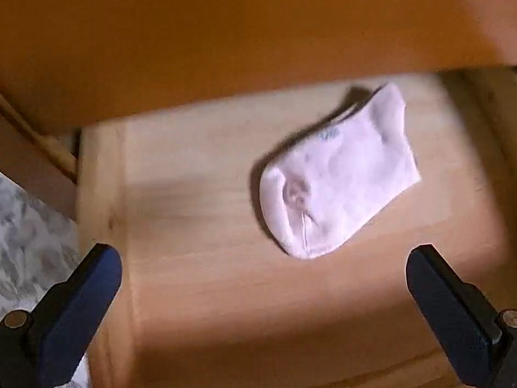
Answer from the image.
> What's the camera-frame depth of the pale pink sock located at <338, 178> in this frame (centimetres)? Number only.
24.9
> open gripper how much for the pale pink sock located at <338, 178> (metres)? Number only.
0.083
